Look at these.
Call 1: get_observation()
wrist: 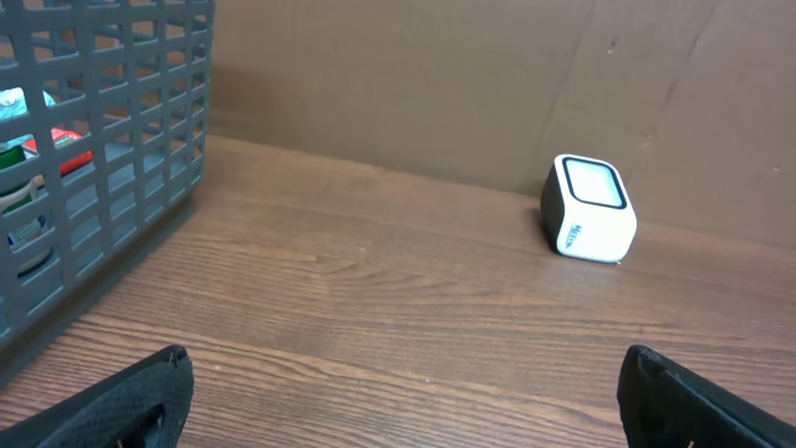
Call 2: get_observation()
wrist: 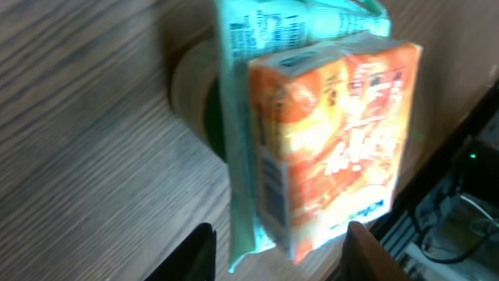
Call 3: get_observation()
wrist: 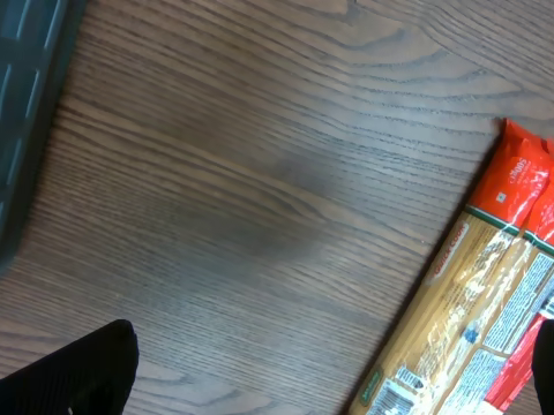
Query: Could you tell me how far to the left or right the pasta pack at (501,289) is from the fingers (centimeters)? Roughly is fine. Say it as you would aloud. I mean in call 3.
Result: Right: twelve centimetres
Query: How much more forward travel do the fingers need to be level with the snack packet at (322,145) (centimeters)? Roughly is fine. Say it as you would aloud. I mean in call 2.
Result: Two centimetres
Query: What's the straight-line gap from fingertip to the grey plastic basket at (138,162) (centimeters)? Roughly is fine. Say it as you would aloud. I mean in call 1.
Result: Twenty-eight centimetres
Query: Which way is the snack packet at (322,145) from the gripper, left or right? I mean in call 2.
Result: Right
